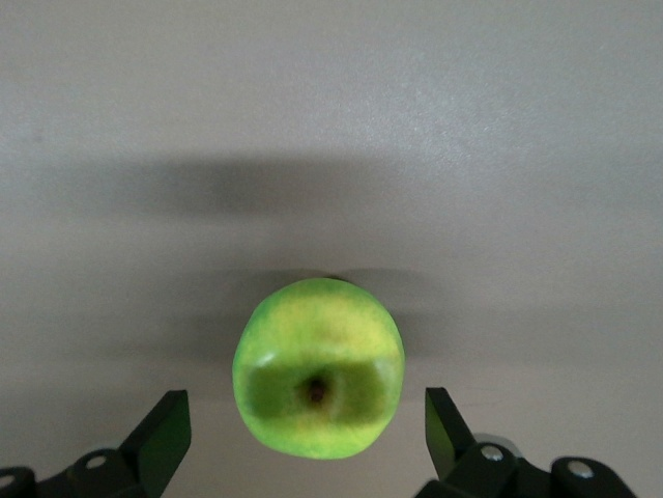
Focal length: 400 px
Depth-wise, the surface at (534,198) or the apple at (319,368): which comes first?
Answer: apple at (319,368)
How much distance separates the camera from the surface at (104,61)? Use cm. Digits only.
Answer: 19.8
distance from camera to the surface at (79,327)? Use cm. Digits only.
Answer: 23.1
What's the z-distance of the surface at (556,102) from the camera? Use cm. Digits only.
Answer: 19.6
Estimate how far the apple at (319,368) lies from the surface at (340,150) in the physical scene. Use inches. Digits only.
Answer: 4.2
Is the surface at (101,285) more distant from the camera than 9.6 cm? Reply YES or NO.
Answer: YES
